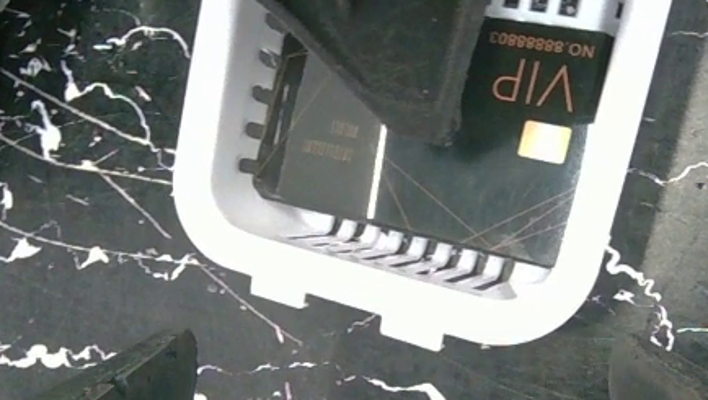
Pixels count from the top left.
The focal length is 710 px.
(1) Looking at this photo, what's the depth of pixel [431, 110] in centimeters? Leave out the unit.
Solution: 14.5
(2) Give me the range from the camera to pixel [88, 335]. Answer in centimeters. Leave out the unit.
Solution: 24.7
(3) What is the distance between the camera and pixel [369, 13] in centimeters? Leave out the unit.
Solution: 13.0
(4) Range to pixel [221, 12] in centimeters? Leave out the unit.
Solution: 17.9
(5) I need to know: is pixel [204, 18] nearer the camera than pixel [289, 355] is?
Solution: Yes
